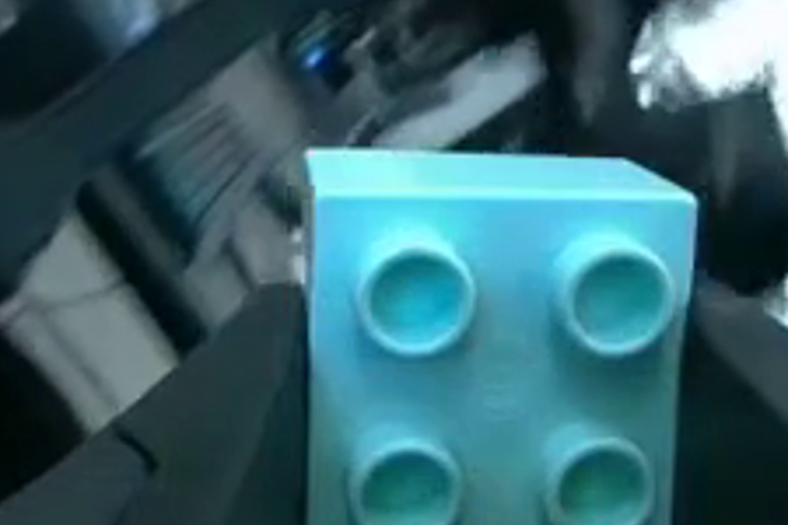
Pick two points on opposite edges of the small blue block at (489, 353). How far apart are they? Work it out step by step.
Real size ≈ 3.0 cm
Edge pixels: (315, 352), (679, 355)
Size in pixels = sqrt((679 - 315)^2 + (355 - 352)^2) = 364 px
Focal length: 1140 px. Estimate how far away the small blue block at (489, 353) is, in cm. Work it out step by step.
Distance from the camera = focal length * real size / size in pixels = 1140 * 3.0 / 364 = 9.4 cm
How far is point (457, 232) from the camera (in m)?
0.091
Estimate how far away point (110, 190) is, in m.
1.025
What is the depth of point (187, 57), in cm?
59.3
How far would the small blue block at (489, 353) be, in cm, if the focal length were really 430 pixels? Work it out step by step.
Distance from the camera = focal length * real size / size in pixels = 430 * 3.0 / 364 = 3.5 cm
